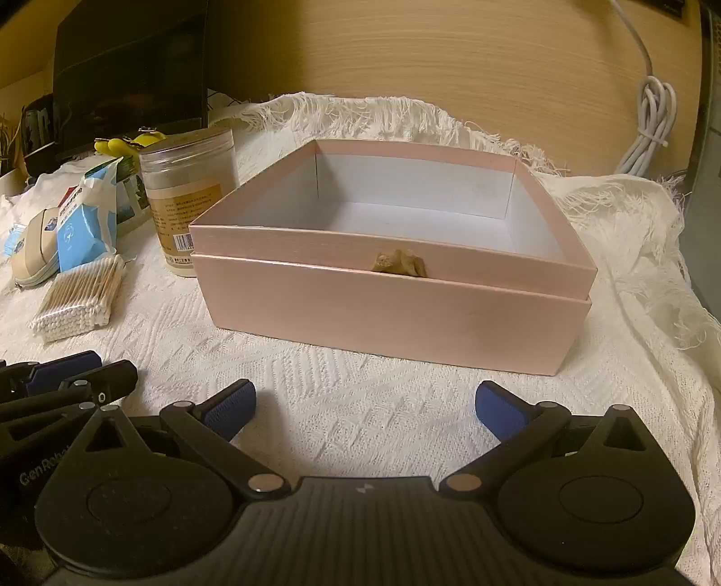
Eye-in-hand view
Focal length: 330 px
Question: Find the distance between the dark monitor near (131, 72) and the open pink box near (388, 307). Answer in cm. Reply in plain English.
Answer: Measured in 3D, the distance from the dark monitor near (131, 72) to the open pink box near (388, 307) is 54.1 cm.

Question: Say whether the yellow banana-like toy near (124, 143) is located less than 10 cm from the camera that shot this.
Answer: no

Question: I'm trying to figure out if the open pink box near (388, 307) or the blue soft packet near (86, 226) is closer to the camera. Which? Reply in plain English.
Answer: Of the blue soft packet near (86, 226) and the open pink box near (388, 307), the one nearer the lens is the open pink box.

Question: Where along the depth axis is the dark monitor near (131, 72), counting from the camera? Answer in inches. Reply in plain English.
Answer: In camera coordinates, the dark monitor near (131, 72) has a depth of 13.1 in.

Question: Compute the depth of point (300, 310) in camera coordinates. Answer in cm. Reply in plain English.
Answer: Point (300, 310) sits 16.0 cm from the camera.

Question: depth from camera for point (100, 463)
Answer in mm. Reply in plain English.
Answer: From where the picture was taken, point (100, 463) is about 44 mm away.

